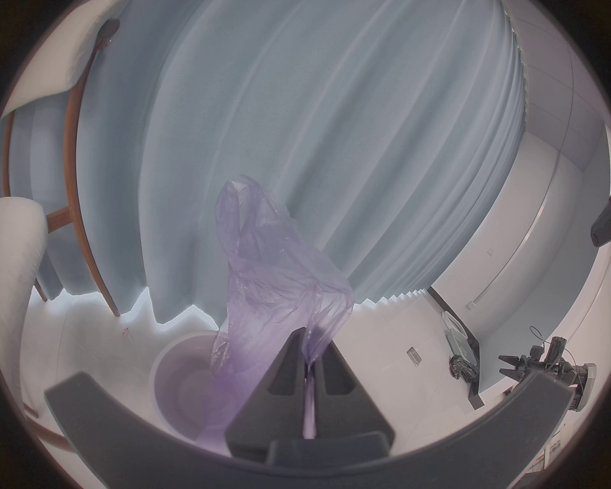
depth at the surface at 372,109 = 26.8 centimeters.
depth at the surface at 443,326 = 134.5 centimeters.
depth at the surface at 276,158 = 24.4 centimeters.
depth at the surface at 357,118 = 28.3 centimeters.
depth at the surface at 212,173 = 27.9 centimeters.
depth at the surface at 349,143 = 30.9 centimeters.
